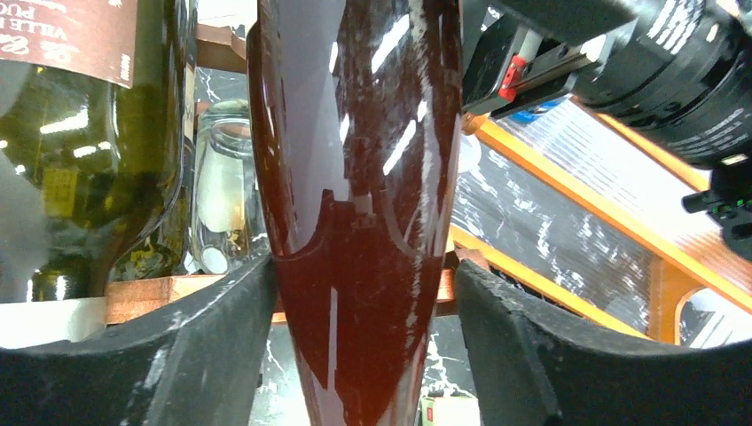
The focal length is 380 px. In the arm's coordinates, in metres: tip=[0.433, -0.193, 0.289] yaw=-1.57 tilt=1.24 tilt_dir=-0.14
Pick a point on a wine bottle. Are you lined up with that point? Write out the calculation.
Wine bottle: at (92, 52)
Where the gripper would land if lowered vertically: (362, 262)
Offset right in the image: about -0.095 m
Offset up in the image: about 0.049 m
Image right, in the arm's axes = (cos(yaw), sin(yaw)) = (cos(-1.57), sin(-1.57)) = (0.001, -1.000)
Image up, in the arm's axes = (-sin(yaw), cos(yaw)) = (1.000, 0.001)
Move = offset right * image right + offset up * image up = -0.095 * (0.001, -1.000) + 0.049 * (1.000, 0.001) = (0.049, 0.095) m
Target = tip + move = (0.433, -0.193) + (0.049, 0.095) = (0.482, -0.098) m
Length of the move = sqrt(0.049^2 + 0.095^2) = 0.107 m
Lined up (within 0.02 m)? 0.107 >= 0.02, so no
